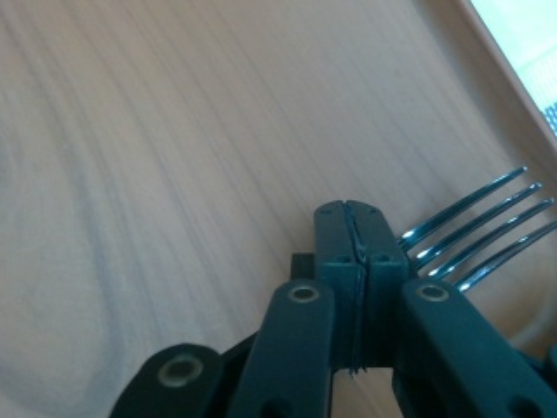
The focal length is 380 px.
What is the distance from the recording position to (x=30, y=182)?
0.376 feet

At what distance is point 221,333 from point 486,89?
0.109 metres

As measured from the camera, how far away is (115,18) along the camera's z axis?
119 mm

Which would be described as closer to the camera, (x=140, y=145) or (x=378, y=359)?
(x=378, y=359)

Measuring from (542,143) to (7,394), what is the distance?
0.167 meters

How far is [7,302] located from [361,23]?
0.435 feet

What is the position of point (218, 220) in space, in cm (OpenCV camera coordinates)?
(-1.7, 0.3, 11.4)

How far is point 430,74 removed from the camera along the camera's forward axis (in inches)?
4.61

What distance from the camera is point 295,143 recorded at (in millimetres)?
116

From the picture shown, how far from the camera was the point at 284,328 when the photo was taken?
0.199ft

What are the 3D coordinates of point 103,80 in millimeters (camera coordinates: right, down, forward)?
(-52, -38, 117)

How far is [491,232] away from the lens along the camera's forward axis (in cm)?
11.0

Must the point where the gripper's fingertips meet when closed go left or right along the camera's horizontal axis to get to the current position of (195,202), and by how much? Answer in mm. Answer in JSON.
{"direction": "left", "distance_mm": 43}

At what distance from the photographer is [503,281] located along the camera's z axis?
4.37 inches

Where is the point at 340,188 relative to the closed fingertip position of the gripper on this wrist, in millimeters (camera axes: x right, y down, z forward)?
(0, -13, 3)

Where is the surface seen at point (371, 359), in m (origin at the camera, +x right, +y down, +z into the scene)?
(0.019, 0.031, 0.076)

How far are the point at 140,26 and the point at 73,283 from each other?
0.078m

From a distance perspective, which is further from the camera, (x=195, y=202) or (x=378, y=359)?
(x=195, y=202)

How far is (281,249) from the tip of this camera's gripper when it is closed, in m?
0.019

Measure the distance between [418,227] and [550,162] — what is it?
4.4 centimetres

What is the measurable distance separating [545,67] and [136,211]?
140 millimetres

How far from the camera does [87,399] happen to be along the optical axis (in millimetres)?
109

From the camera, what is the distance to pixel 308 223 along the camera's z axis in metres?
0.113

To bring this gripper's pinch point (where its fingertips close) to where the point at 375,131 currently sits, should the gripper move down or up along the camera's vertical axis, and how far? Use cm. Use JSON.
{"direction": "up", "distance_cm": 3.1}

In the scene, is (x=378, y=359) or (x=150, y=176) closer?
(x=378, y=359)
